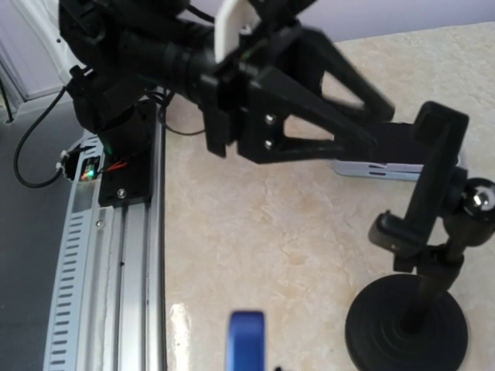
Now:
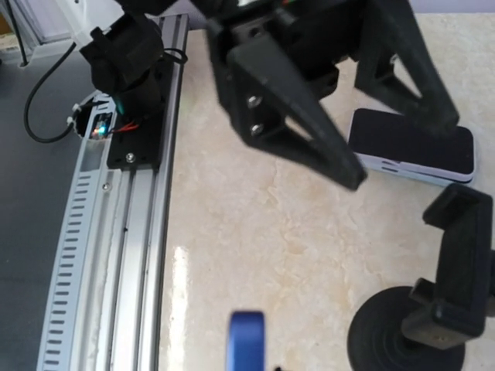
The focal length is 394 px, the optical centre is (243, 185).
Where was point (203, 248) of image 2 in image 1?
[203, 271]
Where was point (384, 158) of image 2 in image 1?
[371, 162]
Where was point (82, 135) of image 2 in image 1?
[72, 179]
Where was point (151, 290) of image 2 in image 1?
[153, 318]
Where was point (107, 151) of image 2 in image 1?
[97, 190]
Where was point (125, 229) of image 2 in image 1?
[122, 263]
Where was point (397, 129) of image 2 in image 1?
[379, 135]
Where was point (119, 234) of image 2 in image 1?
[116, 268]
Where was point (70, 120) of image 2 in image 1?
[59, 165]
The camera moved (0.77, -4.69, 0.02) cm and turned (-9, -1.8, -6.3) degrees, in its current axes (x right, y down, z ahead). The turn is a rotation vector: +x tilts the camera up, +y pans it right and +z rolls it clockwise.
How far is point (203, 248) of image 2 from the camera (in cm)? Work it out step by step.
Same point in image 1: (203, 271)
Lens distortion: small
Without the rotation = (203, 271) rotated by (9, 1.8, 6.3) degrees = (211, 204)
Shift in y = 204 - 248 = -44 px
Pixels from centre = 204 - 185 = 19 px
Depth = (focal length · move down - pixels from centre · move ahead) / shift = (394 · (-4.69) - 19 · 0.02) / (-44) = (-1847.86 - 0.38) / (-44) = -1848.24 / (-44) = 42.0 cm
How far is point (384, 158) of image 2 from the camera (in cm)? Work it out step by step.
Same point in image 1: (371, 162)
Lens distortion: small
Without the rotation = (371, 162) rotated by (9, 1.8, 6.3) degrees = (393, 114)
Shift in y = 114 - 158 = -44 px
Pixels from centre = 114 - 185 = -71 px
Depth = (focal length · move down - pixels from centre · move ahead) / shift = (394 · (-4.69) - (-71) · 0.02) / (-44) = (-1847.86 - (-1.42)) / (-44) = -1846.44 / (-44) = 42.0 cm
